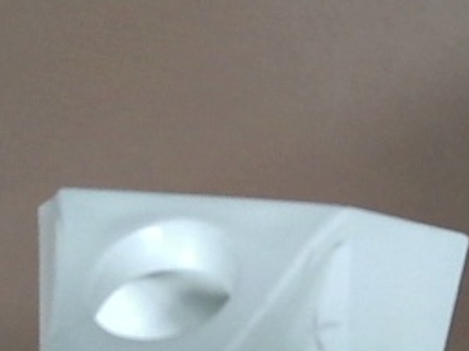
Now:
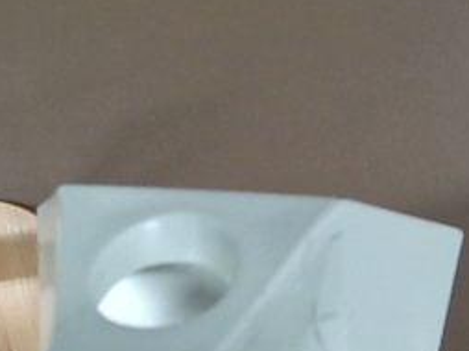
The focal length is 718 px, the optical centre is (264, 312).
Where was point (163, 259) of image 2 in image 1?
moved
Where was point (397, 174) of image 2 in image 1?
out of view
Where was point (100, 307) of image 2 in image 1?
moved
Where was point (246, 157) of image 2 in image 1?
out of view
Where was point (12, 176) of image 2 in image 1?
out of view
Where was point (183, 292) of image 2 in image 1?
moved
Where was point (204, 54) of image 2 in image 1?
out of view
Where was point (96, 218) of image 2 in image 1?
moved
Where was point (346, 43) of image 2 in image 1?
out of view
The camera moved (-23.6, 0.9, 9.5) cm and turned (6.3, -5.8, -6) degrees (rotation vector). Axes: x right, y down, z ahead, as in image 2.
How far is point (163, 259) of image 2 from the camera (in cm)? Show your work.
Same point in image 1: it moved, so can't triangulate
Depth ≈ 12.1 cm
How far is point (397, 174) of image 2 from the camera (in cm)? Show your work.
Same point in image 1: out of view, so can't triangulate
Depth ≈ 38.5 cm
